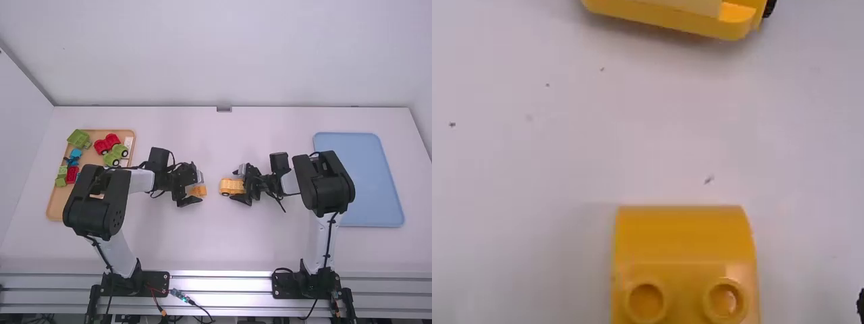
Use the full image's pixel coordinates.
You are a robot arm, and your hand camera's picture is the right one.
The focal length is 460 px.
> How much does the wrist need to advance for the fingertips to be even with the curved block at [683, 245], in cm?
1.0 centimeters
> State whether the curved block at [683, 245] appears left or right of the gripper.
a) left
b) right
b
